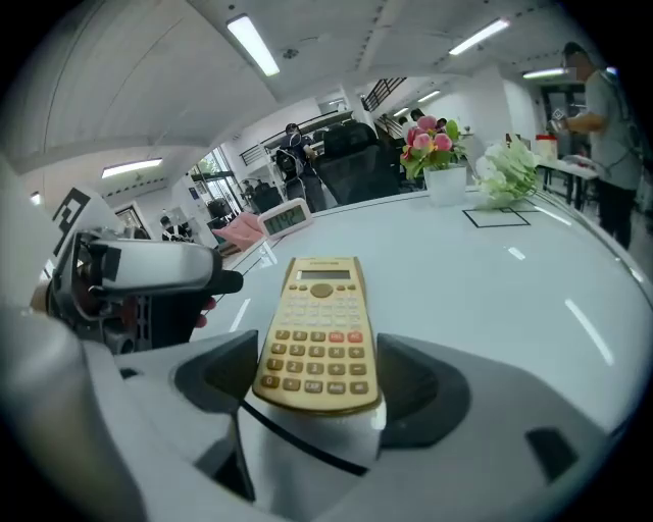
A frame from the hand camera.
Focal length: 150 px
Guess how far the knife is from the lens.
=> not in this picture
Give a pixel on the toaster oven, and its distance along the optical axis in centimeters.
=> no toaster oven visible
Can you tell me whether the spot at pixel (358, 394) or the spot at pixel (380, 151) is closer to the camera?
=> the spot at pixel (358, 394)
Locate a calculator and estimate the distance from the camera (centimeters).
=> (318, 331), 10 centimeters
